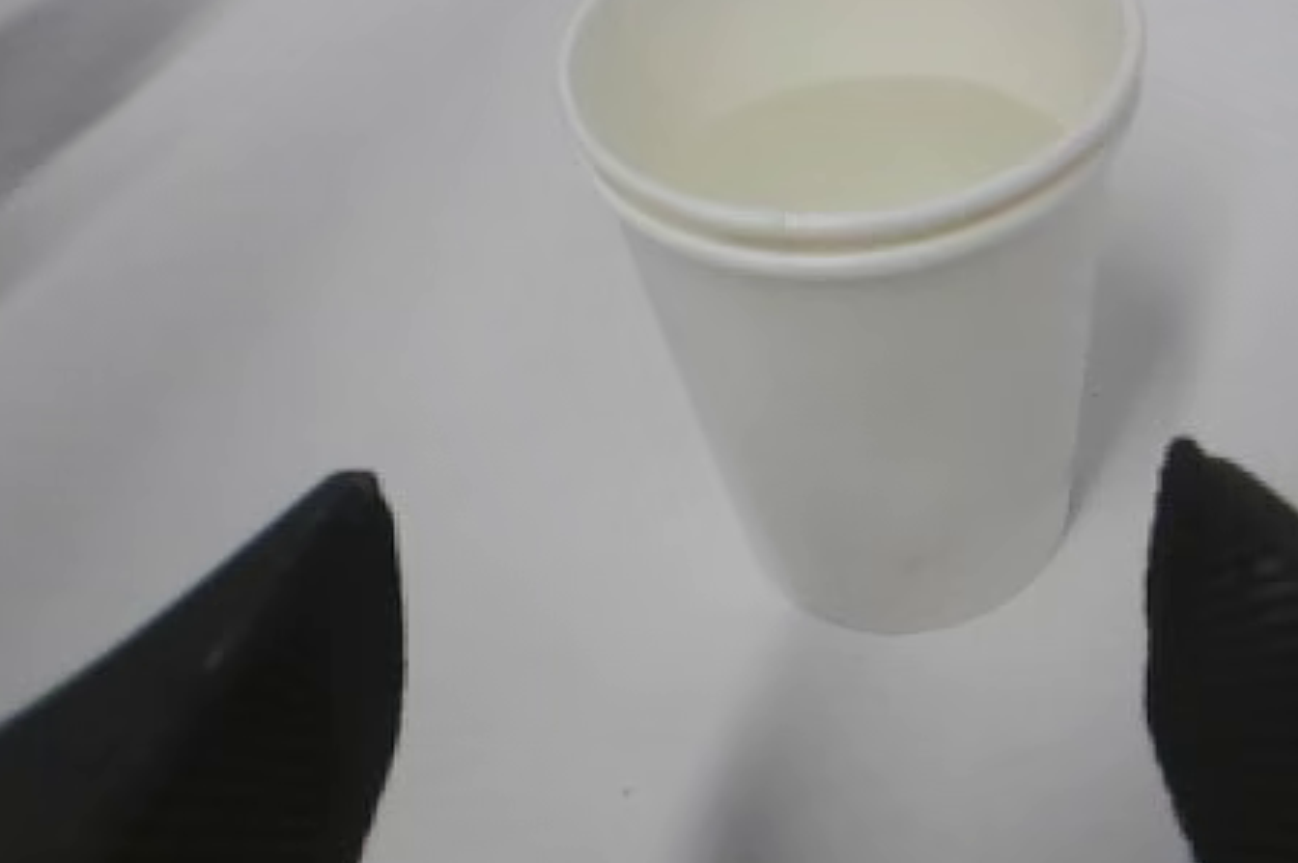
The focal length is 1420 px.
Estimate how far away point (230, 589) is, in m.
0.10
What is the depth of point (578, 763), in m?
0.21
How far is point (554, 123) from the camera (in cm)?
33.5
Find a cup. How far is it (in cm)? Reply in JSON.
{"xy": [853, 102], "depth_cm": 22.5}
